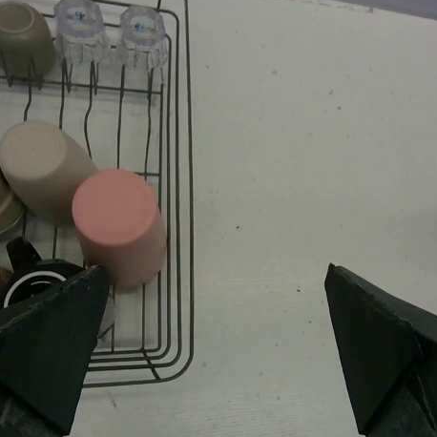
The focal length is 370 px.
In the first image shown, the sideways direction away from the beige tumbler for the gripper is right.
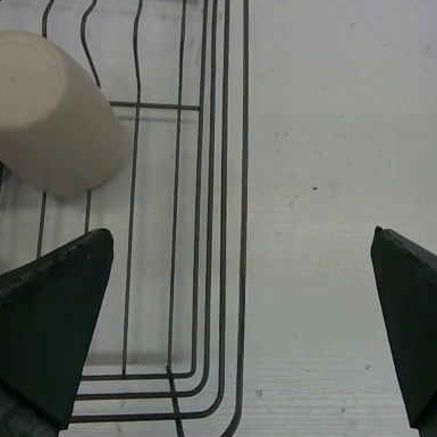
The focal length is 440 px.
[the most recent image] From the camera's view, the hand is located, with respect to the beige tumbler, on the right.
